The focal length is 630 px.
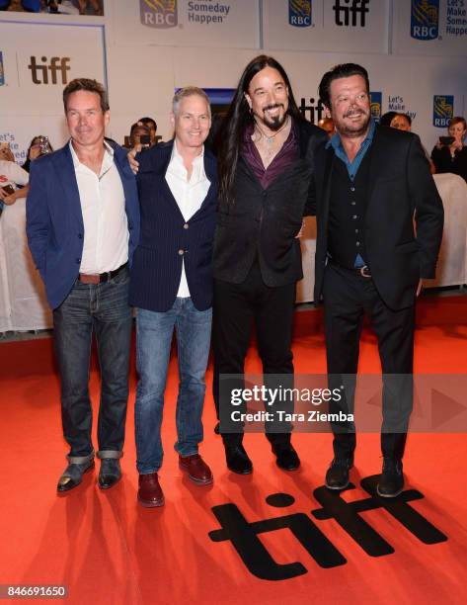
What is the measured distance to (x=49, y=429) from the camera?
3787 mm

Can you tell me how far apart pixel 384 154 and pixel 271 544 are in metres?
1.68

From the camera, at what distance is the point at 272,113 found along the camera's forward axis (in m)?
2.70

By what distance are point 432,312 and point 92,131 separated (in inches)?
173

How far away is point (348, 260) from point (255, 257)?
1.37 feet

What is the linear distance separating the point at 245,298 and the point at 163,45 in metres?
7.43

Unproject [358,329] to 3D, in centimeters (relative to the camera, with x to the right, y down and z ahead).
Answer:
(59, 13, 297)

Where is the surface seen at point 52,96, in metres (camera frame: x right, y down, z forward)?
(-2.55, -2.90, 8.95)

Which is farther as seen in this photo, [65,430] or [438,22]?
[438,22]

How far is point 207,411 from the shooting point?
398cm

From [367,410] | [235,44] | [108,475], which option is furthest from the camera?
[235,44]

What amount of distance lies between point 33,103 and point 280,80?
7.11 meters

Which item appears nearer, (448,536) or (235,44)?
(448,536)

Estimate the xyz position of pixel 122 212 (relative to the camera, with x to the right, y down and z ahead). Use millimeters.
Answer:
(-501, -409, 2873)

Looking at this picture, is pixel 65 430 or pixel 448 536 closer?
pixel 448 536

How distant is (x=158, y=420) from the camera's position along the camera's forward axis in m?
2.95

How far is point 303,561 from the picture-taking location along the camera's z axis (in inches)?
98.0

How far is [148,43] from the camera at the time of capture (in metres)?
9.20

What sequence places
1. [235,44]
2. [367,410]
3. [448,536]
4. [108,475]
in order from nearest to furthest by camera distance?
[448,536], [108,475], [367,410], [235,44]

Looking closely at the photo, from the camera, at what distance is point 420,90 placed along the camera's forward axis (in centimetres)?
1109

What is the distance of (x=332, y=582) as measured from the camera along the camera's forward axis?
236cm

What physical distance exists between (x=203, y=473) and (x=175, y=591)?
2.61ft

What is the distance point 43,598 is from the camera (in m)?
2.30
